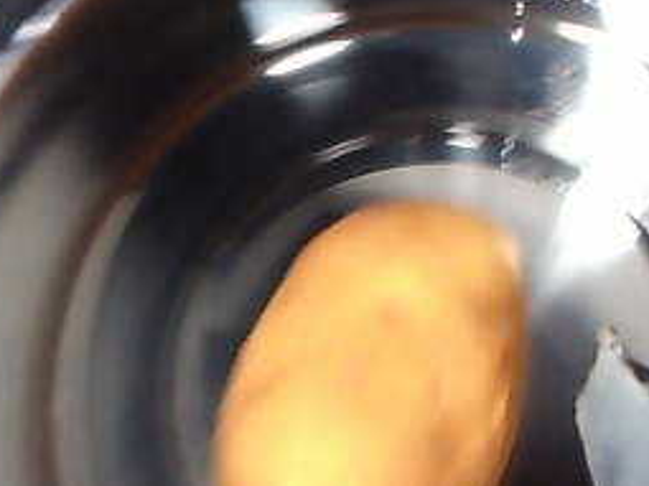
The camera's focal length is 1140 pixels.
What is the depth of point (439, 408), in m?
0.225
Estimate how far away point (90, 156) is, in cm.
27.6
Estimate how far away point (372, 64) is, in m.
0.299
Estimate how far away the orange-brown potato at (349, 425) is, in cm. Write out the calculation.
Real size ≈ 6.3 cm
Endpoints: (216, 415), (518, 438)
Size in pixels = √((518 - 216)² + (438 - 415)²) = 303 px
Depth = focal length × real size / size in pixels = 1140 × 6.3 / 303 = 23.7 cm
